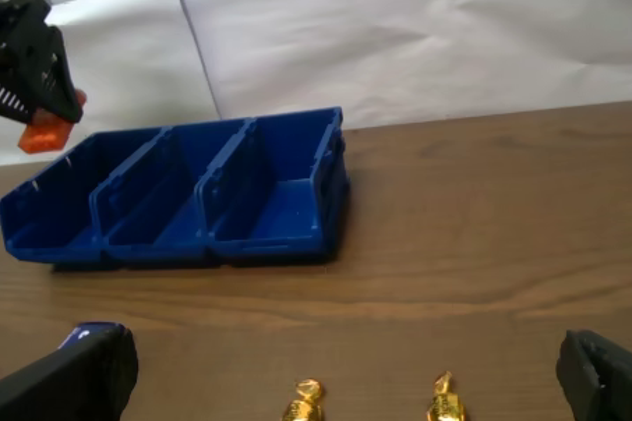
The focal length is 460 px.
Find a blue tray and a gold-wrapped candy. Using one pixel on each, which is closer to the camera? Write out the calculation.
Blue tray: pixel (225, 188), depth ≈ 40.1 cm
Gold-wrapped candy: pixel (445, 414), depth ≈ 24.1 cm
Comparison: 24.1 < 40.1
Answer: gold-wrapped candy
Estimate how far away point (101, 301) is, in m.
0.389
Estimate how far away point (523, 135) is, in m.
0.534
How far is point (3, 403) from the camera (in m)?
0.063
